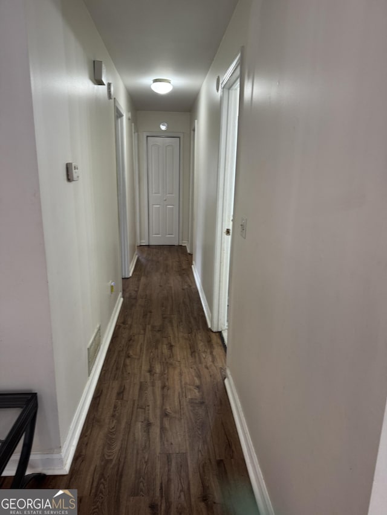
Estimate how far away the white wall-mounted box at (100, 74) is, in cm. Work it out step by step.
Edges: (98, 60), (100, 85)
True size ~ 17.4 cm
Apparent size = sqrt((100 - 98)**2 + (85 - 60)**2) = 25 px
Focal length ~ 340 px
Depth = focal length * true size / apparent size = 340 * 17.4 / 25 = 236.6 cm
